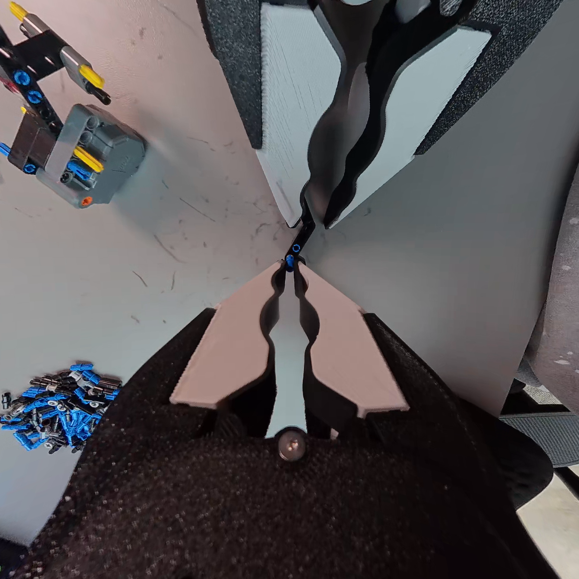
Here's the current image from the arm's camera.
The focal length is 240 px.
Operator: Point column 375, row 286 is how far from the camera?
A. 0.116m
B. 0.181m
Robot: B
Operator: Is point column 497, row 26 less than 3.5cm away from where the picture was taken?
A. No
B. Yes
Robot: A
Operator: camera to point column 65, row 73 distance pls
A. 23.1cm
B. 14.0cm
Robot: B
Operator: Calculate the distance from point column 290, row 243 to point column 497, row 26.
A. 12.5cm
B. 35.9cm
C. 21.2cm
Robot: A
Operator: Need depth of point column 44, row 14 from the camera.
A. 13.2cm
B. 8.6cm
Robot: A
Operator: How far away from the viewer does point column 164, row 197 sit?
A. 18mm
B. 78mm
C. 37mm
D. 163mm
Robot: D
